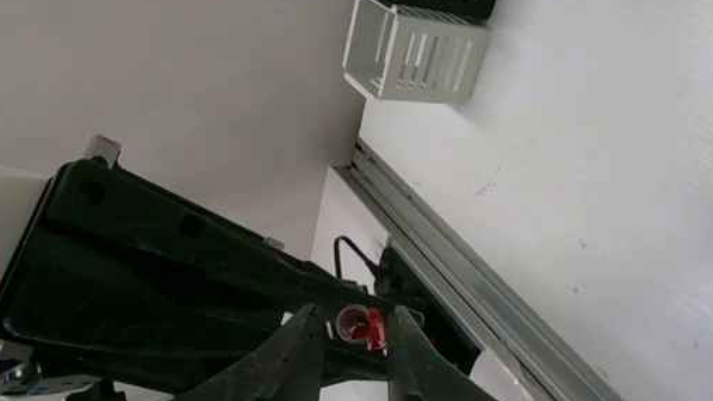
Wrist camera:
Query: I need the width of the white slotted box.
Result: 80 millimeters
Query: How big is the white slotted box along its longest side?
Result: 130 millimeters
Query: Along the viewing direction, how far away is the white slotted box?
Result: 492 millimeters
